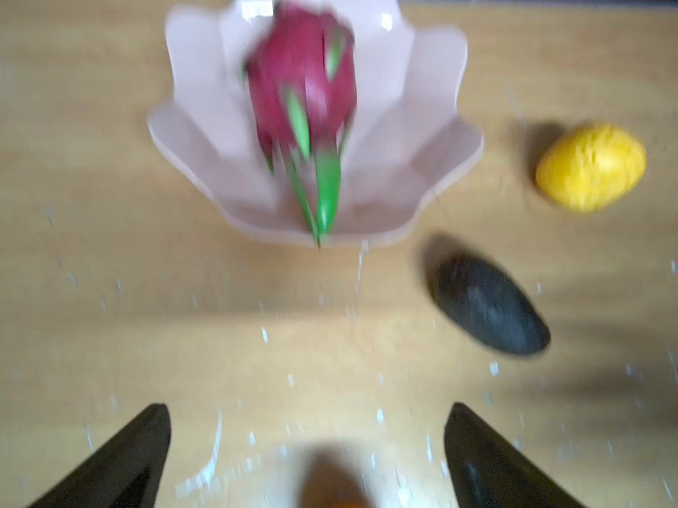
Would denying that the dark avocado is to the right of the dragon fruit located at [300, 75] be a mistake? Yes
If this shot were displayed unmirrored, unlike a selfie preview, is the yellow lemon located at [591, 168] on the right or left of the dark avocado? Right
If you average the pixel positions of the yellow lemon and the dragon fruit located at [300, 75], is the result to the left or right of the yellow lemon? Left
